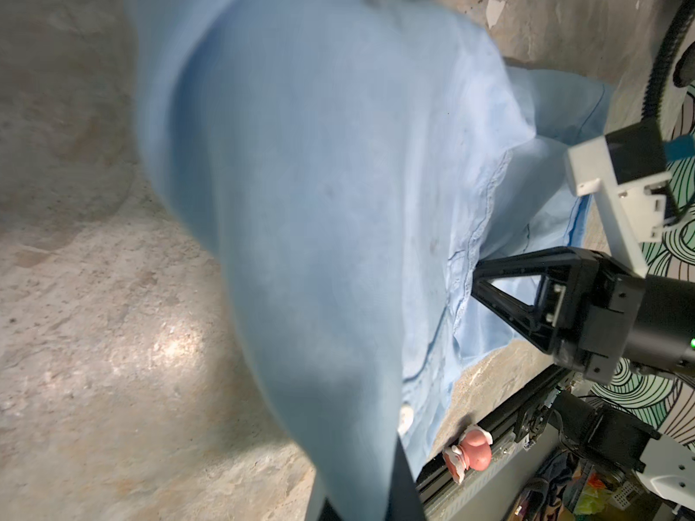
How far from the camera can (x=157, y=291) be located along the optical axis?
13.5 centimetres

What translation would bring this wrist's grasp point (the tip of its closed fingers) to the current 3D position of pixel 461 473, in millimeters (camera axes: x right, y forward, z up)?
(125, 227, -175)

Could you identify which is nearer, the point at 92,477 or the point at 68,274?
the point at 68,274

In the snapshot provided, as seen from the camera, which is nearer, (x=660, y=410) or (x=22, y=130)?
(x=22, y=130)

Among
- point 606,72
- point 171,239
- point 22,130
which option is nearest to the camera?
point 22,130

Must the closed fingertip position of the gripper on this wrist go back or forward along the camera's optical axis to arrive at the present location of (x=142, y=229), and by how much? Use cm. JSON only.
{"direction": "forward", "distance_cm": 3.3}

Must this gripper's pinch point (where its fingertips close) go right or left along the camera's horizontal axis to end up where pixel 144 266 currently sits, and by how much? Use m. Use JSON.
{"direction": "left", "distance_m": 0.091}

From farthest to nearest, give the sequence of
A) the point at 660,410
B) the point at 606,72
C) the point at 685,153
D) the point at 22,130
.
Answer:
the point at 660,410 → the point at 606,72 → the point at 685,153 → the point at 22,130

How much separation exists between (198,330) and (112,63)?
0.344ft

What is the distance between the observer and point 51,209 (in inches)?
4.36

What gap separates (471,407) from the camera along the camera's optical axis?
0.343 meters

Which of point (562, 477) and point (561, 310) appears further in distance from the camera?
point (562, 477)

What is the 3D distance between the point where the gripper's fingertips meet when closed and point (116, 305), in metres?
0.113

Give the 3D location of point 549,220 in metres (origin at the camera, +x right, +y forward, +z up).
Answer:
(0.177, 0.244, 0.033)

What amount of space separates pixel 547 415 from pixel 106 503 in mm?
567

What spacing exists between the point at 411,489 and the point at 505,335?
0.244 meters

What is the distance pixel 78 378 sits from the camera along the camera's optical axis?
0.129 meters

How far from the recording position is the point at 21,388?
12.0cm

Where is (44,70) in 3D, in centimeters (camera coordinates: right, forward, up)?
(-9.6, 10.1, 5.7)

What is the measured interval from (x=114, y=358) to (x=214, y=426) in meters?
0.064

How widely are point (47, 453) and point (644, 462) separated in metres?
0.587

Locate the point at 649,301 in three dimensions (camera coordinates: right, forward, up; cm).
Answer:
(18.4, 16.4, -2.4)

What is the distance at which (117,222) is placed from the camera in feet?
0.397

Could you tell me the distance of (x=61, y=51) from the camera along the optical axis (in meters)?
0.102

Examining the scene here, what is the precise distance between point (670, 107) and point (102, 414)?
2.471 ft

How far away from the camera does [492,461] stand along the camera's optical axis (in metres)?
0.426

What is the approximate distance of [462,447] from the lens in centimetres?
33.0
